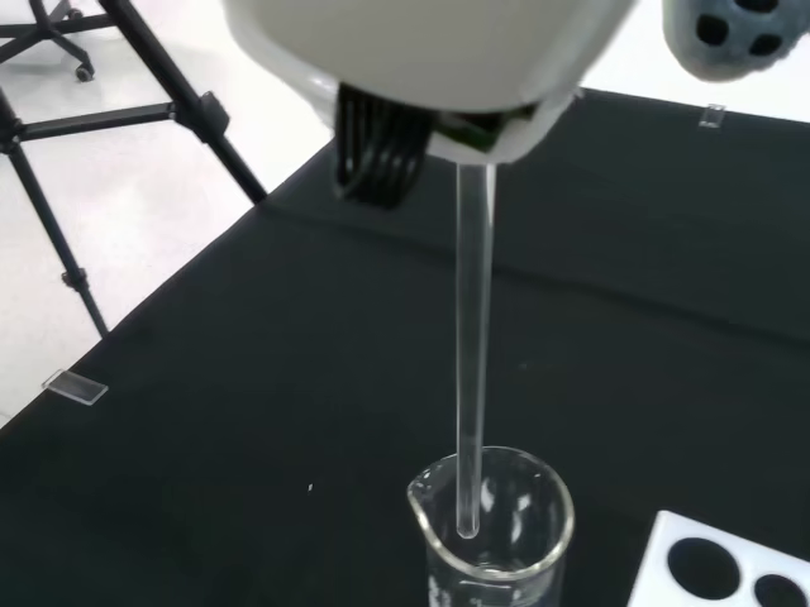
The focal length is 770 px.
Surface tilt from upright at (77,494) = 90°
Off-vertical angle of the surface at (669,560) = 87°
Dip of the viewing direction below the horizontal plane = 40°
